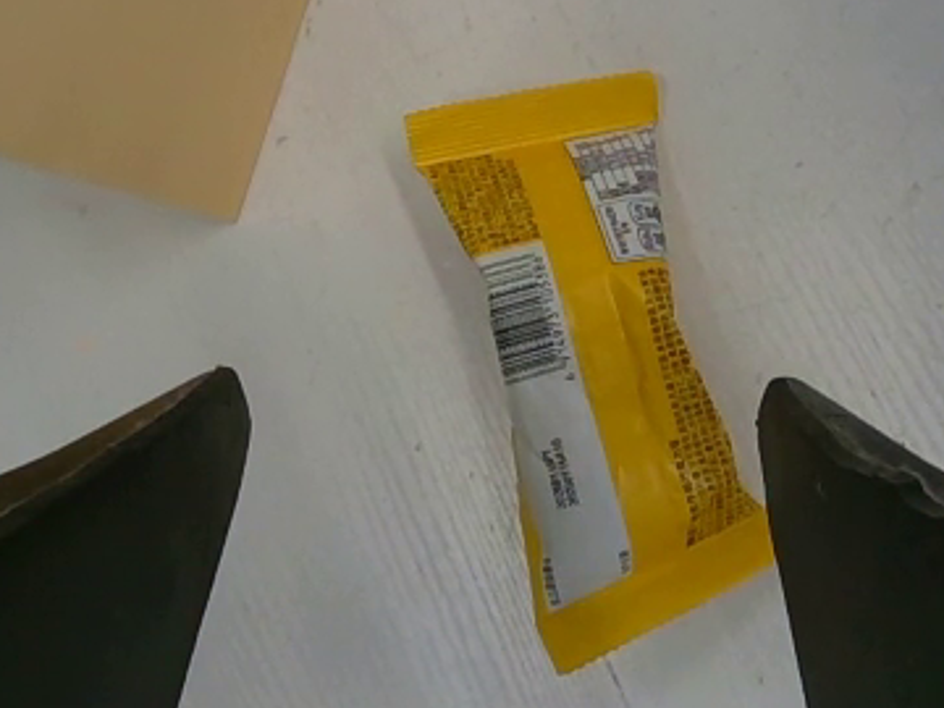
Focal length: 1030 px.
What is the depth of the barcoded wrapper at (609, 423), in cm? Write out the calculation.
Physical span ≈ 13.5 cm
Edges: (526, 90), (659, 624)
Span in the image = √((659 − 526)² + (624 − 90)²) = 550 px
Distance from the camera = focal length × physical span ÷ span in the image = 1030 × 13.5 ÷ 550 = 25.3 cm
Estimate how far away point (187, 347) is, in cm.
29.3
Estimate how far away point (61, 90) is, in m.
0.22
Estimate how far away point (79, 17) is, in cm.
21.6
